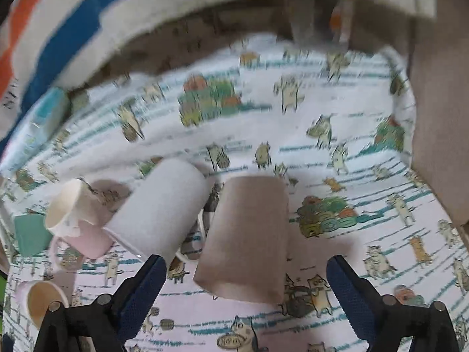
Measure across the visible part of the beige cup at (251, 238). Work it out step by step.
Physical size ≈ 6.3 cm
Edges: (207, 235), (287, 241)
Apparent size = √((287 - 207)² + (241 - 235)²) = 80 px
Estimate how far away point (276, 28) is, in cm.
24.7
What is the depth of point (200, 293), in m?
0.191
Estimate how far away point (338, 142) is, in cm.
28.2
